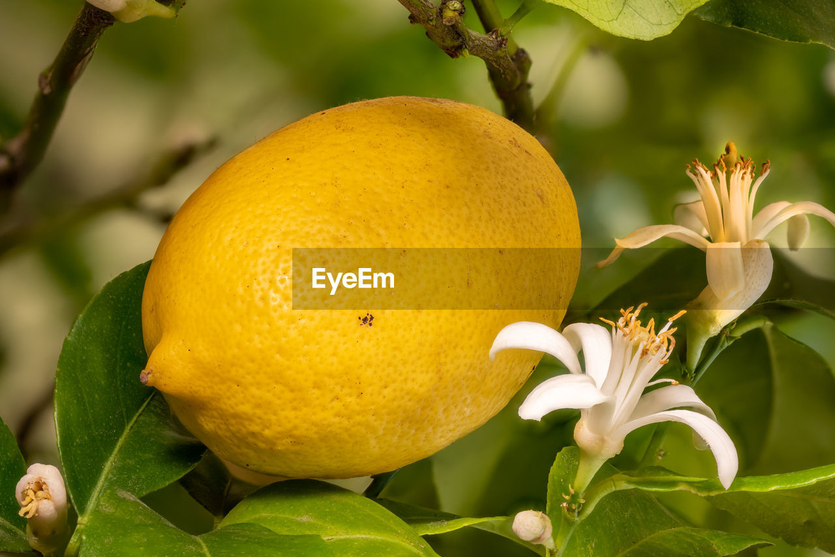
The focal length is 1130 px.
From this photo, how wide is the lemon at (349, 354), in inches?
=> Best guess: 2.2 in.
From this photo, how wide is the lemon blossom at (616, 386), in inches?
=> Best guess: 1.7 in.
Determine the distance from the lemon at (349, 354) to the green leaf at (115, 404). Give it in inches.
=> About 2.2 in, straight-line.
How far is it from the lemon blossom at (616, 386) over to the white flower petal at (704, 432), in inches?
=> I get 0.6 in.
